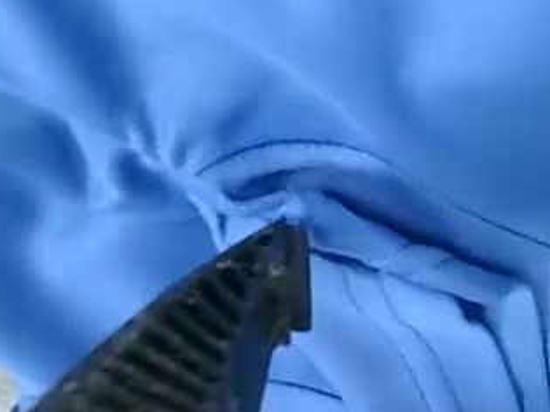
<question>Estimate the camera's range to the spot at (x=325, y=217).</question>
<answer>14.3 cm.</answer>
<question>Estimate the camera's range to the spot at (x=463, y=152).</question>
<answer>13.5 cm.</answer>
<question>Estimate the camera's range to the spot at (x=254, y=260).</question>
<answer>12.2 cm.</answer>
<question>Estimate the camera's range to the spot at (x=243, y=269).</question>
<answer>11.9 cm.</answer>
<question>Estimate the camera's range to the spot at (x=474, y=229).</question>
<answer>14.4 cm.</answer>
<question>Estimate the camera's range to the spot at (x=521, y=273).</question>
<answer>14.9 cm.</answer>
